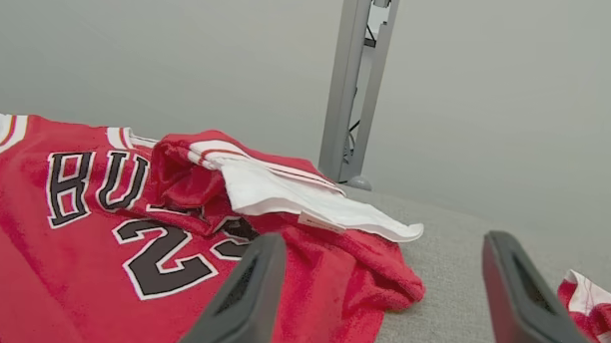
Distance of point (247, 296) from the lens?
A: 2.4 inches
B: 3.4 inches
B
In three-dimensional space, how far apart are point (250, 8) and point (247, 296)?
A: 44.9 inches
B: 78.8 inches
C: 25.6 inches
C
Distance of point (588, 194) from the lens?
A: 26.6 inches
B: 43.6 inches
A
how far between point (588, 194) and point (166, 263)
A: 12.2 inches
B: 24.8 inches
C: 6.0 inches
D: 50.1 inches
B
Which one is deeper in the image, point (414, 187) or point (166, 263)?
A: point (414, 187)
B: point (166, 263)
A
how far between point (583, 51) and point (414, 187)
A: 21.7 inches
B: 3.5 inches
C: 11.8 inches
D: 6.4 inches
C
